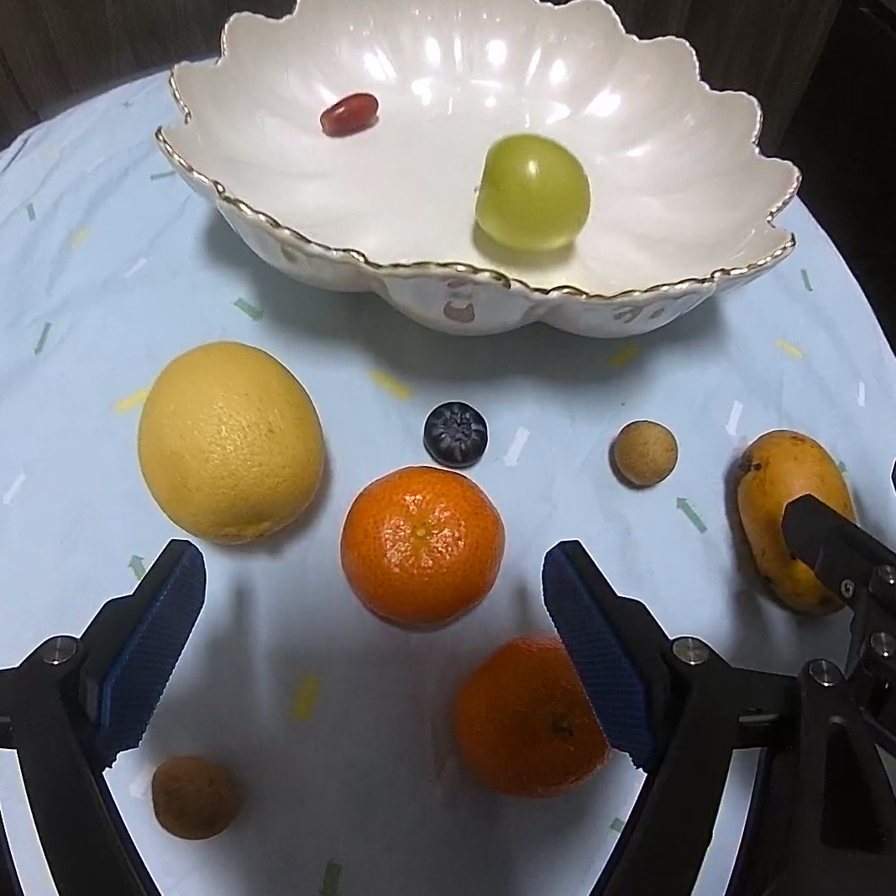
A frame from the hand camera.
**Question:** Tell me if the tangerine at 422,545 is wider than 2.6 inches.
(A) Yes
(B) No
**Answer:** (B) No

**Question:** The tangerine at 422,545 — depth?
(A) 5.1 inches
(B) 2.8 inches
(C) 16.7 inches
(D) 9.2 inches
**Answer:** (A) 5.1 inches

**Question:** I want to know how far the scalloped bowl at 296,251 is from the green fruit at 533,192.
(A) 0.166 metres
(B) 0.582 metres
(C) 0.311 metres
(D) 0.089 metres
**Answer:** (D) 0.089 metres

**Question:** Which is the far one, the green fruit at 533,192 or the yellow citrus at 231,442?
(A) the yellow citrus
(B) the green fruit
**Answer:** (B) the green fruit

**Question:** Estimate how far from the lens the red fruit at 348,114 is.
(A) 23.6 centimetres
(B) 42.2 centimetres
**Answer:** (A) 23.6 centimetres

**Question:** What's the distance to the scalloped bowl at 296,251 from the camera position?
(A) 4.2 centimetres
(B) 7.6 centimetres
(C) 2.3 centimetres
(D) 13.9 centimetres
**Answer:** (D) 13.9 centimetres

